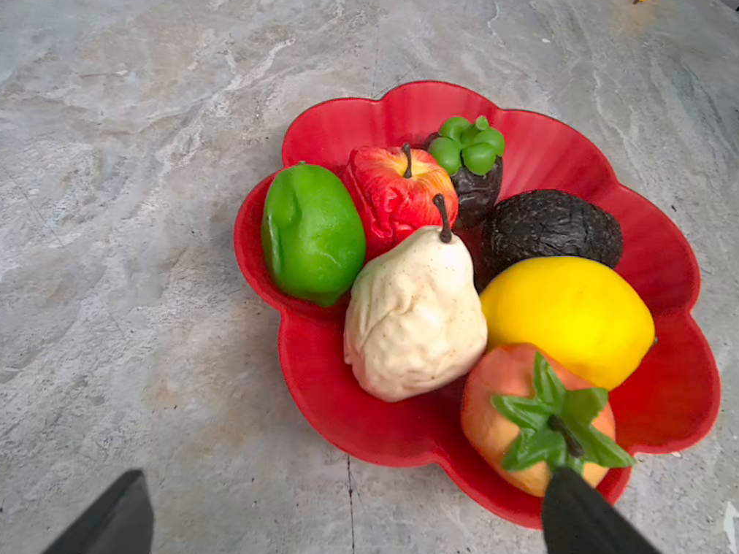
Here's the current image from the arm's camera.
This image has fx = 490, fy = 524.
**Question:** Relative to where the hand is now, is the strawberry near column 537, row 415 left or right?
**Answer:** Right.

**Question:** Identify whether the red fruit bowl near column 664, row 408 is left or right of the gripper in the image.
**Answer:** Right.

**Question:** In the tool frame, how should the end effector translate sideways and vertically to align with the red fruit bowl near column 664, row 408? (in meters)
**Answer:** Move 0.152 m to the right and 0.095 m down.

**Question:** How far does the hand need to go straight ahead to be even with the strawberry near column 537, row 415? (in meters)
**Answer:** Looks like 0.072 m.

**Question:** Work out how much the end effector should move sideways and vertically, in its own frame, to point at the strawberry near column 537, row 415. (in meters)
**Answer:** The alignment correction needed for the strawberry near column 537, row 415 in the gripper's frame is 0.074 m to the right and 0.062 m down.

